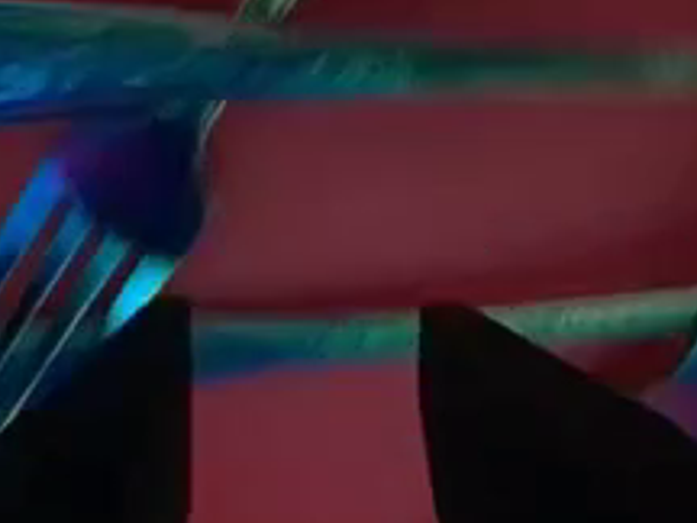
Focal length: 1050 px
[INFO] distance from the teal forks at [388, 69] to the point at [637, 33]: 31 millimeters
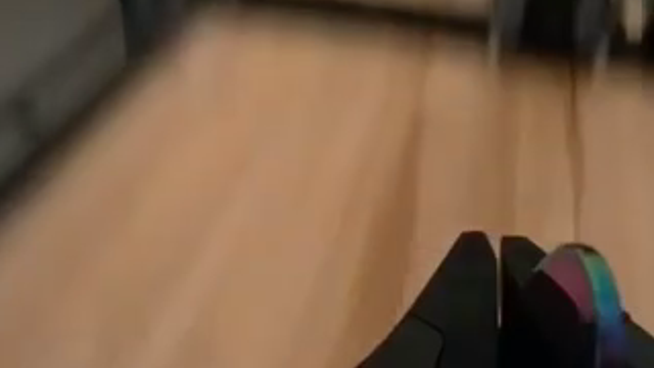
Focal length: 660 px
[INFO] distance from the rainbow-tinted fork at [579, 295] to the point at [454, 289]: 15 millimeters
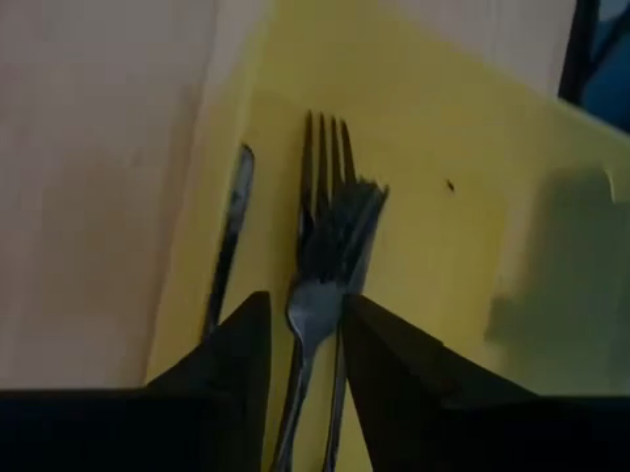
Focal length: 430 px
[INFO] distance from the point at [469, 178] to the dark metal fork at [328, 256]: 98 millimeters
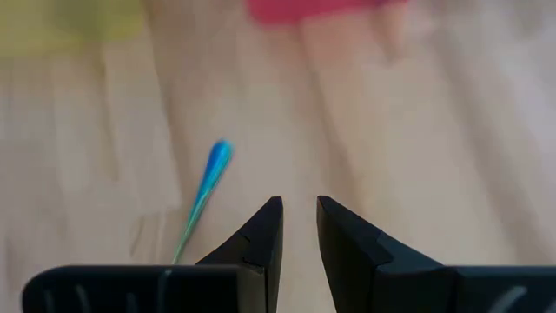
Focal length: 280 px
[INFO] distance from the point at [494, 235] to the blue-handled fork at [201, 193]: 242 millimeters
